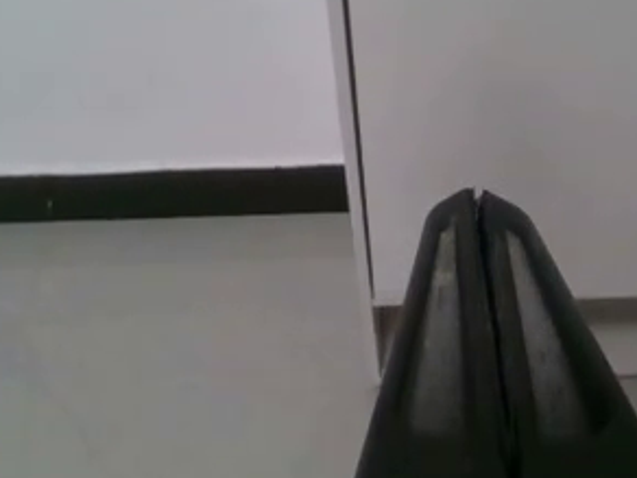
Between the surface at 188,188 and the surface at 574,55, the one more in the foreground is the surface at 574,55.
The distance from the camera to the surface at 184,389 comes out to 68.4 cm.
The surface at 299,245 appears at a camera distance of 76.9 cm.
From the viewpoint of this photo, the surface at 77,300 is 76.3 cm away.
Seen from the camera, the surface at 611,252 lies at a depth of 50.9 cm.
